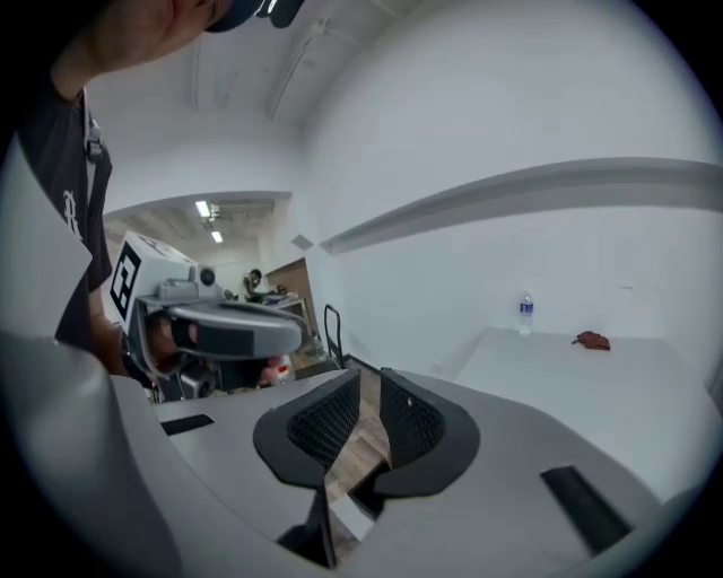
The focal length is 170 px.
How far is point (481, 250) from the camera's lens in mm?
717

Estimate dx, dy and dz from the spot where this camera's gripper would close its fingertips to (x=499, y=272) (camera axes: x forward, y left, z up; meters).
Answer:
(0.569, -0.624, 0.118)

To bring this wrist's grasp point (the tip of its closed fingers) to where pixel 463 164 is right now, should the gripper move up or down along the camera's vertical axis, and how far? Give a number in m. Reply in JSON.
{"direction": "up", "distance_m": 0.560}

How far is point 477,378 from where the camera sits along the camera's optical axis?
1.555 feet

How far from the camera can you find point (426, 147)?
2.133 ft

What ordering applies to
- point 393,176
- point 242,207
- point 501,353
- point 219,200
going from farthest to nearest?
point 242,207 → point 219,200 → point 393,176 → point 501,353

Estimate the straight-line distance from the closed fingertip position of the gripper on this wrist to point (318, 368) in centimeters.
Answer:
175.9

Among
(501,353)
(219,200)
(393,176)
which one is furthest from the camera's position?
(219,200)

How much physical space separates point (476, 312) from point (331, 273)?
4.468 ft

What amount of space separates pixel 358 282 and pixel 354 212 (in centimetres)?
60.7

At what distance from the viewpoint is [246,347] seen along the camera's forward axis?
0.10 m

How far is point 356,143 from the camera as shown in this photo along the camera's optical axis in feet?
3.14

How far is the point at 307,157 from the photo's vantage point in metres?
1.48

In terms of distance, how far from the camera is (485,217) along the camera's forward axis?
666 millimetres

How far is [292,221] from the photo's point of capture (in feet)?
5.47

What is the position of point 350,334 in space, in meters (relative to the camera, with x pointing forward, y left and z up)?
(1.832, 0.180, -0.531)

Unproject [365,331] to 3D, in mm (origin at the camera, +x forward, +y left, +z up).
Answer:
(1598, 16, -429)

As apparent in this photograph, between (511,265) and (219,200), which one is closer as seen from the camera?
(511,265)

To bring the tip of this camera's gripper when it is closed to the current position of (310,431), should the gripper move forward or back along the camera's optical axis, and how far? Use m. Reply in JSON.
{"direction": "back", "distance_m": 0.040}

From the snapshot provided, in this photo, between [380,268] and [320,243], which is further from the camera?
[320,243]

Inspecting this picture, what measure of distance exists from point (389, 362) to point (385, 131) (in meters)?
1.71

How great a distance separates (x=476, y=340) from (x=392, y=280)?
0.66 m

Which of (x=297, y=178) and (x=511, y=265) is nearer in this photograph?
(x=511, y=265)

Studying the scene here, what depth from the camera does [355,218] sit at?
1147 millimetres

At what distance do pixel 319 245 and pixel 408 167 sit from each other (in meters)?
1.16

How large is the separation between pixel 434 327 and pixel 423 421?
3.460 ft

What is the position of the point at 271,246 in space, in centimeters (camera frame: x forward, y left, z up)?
(355.2, 218.5, 91.7)
